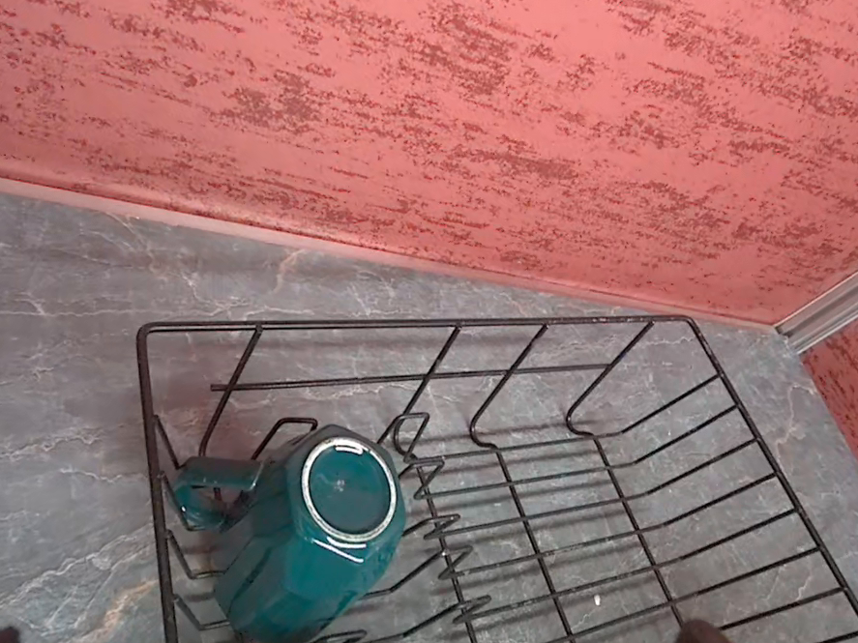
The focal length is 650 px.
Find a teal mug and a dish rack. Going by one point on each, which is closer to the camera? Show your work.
Teal mug: at (306, 509), depth ≈ 29.0 cm
Dish rack: at (608, 513), depth ≈ 54.9 cm
Depths: 29.0 < 54.9
Closer: teal mug
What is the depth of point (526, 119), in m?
0.526
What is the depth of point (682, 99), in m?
0.530
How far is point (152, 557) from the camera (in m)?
0.383
